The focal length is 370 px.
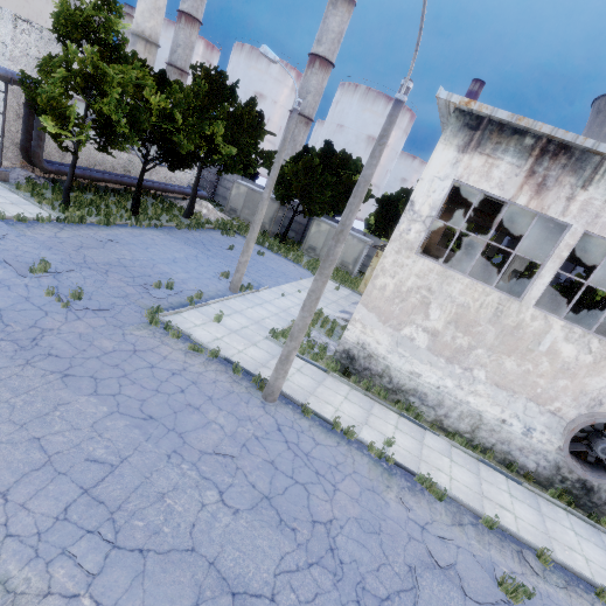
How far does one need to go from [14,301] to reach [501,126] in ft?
50.9

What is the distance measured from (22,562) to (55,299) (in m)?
8.51

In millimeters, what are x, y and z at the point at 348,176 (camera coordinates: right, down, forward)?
(4267, -11851, 36680)

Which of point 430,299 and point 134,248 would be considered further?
point 134,248

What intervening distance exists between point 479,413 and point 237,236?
23108 mm

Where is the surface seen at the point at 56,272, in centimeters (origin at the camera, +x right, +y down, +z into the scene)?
(-895, -106, 1339)

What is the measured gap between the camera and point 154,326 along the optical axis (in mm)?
12648

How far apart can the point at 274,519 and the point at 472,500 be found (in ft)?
21.5

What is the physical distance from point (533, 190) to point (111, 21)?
18467mm

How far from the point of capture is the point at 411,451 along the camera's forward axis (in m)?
11.8

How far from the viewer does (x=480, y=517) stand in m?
10.1

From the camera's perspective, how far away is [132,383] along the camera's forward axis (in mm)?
9532

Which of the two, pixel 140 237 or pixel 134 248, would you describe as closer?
pixel 134 248

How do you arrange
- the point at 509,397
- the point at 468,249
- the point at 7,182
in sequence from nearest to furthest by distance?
the point at 509,397 → the point at 7,182 → the point at 468,249

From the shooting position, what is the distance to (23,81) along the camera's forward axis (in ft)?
60.0

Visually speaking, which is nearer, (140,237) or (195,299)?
(195,299)

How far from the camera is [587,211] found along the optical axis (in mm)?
11505

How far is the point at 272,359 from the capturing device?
1385 centimetres

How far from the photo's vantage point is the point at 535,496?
483 inches

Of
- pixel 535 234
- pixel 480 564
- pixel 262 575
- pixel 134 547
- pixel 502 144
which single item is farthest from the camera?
pixel 535 234

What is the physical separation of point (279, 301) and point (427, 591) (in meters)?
14.7

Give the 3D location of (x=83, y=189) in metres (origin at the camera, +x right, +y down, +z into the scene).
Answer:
(-14.14, -7.19, 24.17)

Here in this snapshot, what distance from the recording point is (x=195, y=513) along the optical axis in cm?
686
